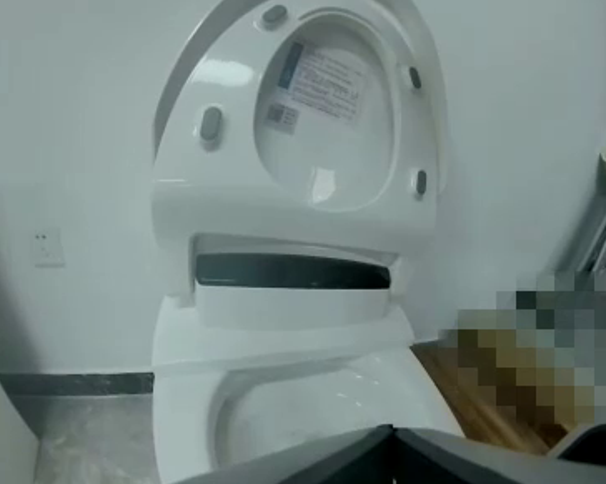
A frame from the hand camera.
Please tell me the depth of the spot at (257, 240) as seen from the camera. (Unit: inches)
13.5in
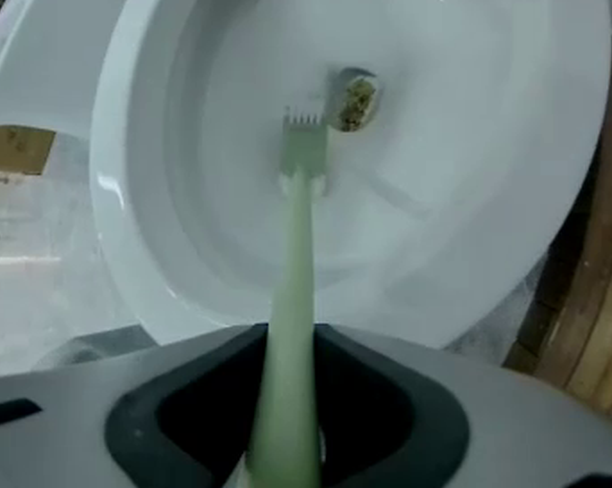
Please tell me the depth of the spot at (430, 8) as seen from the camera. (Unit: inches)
8.5in
